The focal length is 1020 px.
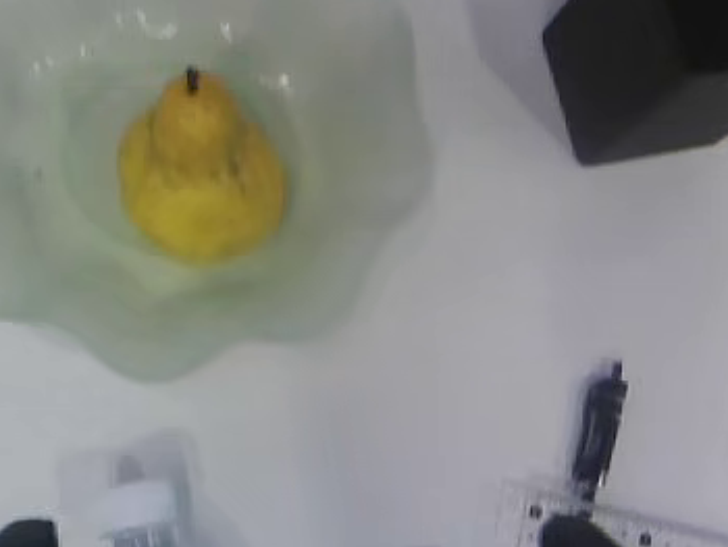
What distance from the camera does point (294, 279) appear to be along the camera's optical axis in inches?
16.96

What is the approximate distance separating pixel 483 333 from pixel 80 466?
7.42 inches

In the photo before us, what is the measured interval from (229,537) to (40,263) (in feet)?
0.46

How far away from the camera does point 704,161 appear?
20.26 inches

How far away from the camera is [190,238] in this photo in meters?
0.41

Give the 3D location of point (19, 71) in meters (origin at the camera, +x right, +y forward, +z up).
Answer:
(-0.151, 0.443, 0.088)

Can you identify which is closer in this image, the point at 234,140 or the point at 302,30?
the point at 234,140

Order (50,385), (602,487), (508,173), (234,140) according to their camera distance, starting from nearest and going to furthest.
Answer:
1. (234,140)
2. (50,385)
3. (602,487)
4. (508,173)

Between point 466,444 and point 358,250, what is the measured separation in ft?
0.33

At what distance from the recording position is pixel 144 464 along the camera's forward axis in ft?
1.39

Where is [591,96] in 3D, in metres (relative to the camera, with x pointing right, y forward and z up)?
(0.102, 0.477, 0.079)

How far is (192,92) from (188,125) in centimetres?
1.2

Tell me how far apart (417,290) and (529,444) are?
0.278ft

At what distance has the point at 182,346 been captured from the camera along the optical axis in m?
0.40

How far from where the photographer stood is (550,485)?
456mm

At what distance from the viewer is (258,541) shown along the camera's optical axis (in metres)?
0.43

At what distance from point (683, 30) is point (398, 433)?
0.20 meters

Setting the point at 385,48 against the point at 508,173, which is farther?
the point at 508,173

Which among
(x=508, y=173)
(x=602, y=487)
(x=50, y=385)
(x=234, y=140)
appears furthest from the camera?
(x=508, y=173)

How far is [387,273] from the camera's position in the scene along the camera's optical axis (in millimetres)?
469

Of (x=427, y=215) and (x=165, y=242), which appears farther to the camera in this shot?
(x=427, y=215)

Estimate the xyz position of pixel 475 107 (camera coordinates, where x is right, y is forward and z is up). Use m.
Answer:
(0.053, 0.499, 0.079)

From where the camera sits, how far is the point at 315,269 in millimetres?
431
